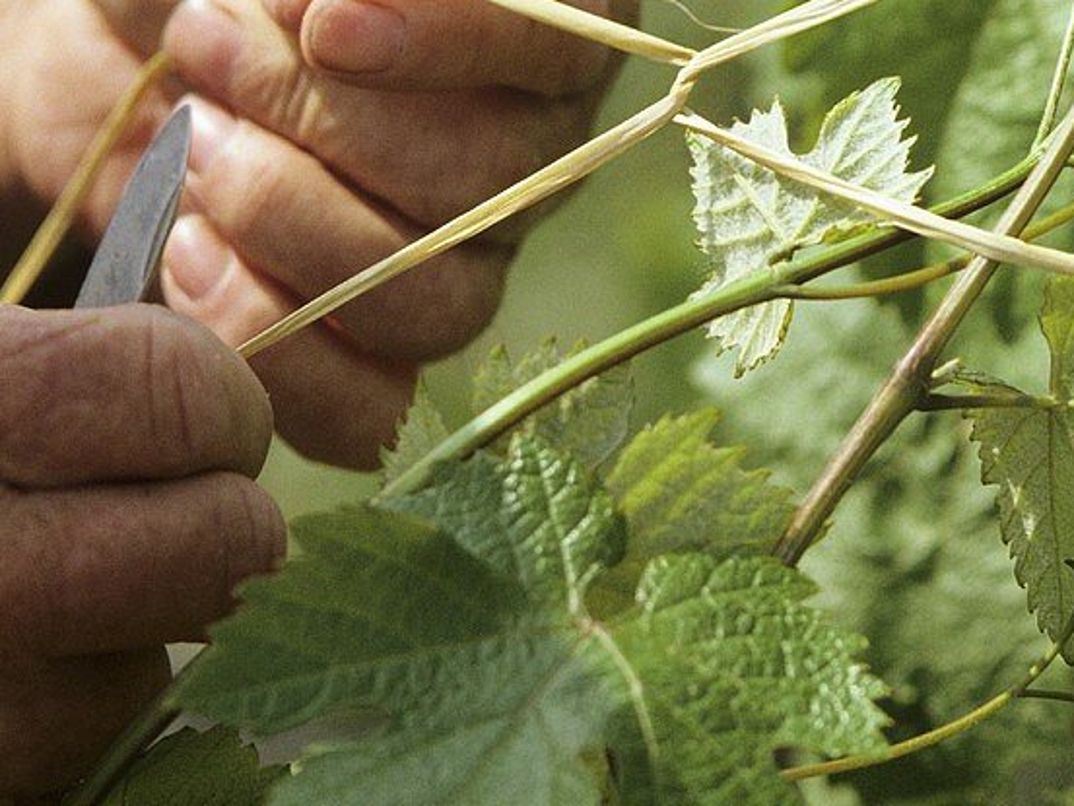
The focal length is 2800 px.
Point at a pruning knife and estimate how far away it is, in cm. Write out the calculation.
Position in the image: (140, 222)
Endpoints: (96, 309), (187, 107)
Apparent size = sqrt((187 - 96)**2 + (309 - 107)**2) = 222 px
True size ~ 4.0 cm
Distance from the camera = focal length * true size / apparent size = 2800 * 4.0 / 222 = 50.5 cm
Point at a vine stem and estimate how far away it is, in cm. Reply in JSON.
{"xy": [1057, 146], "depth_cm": 45.2}
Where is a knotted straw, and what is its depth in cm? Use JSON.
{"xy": [834, 183], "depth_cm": 45.1}
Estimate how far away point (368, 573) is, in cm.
41.8
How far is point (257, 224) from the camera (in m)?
0.591
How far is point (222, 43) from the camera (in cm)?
59.2
